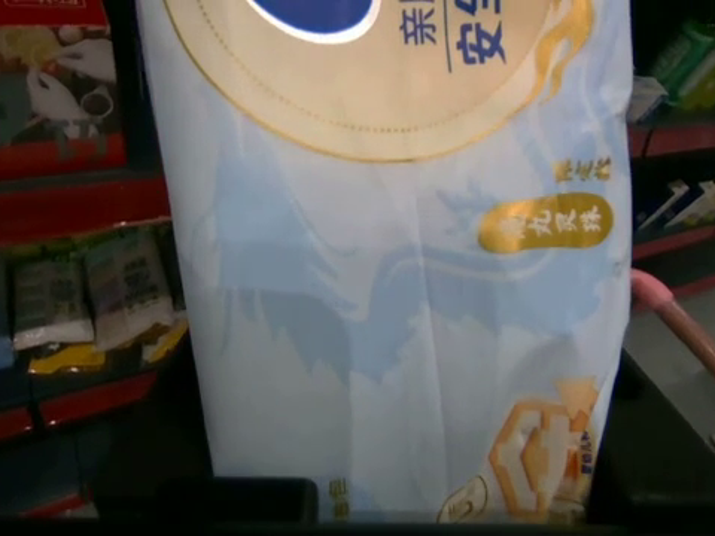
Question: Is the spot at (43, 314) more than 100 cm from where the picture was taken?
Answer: No.

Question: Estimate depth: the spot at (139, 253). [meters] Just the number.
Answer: 0.704

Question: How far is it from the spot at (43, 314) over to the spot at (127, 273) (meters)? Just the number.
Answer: 0.119

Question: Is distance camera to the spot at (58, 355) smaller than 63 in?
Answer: Yes.

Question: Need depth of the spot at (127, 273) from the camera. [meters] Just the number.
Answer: 0.694

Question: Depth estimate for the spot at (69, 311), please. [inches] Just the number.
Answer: 26.4

